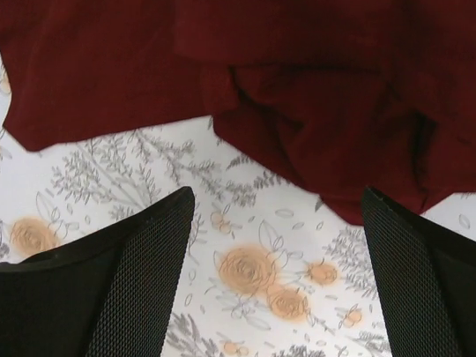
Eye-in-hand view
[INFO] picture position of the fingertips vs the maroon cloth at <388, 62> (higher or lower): lower
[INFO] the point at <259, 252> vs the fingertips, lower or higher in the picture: lower
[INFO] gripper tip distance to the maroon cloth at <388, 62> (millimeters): 96
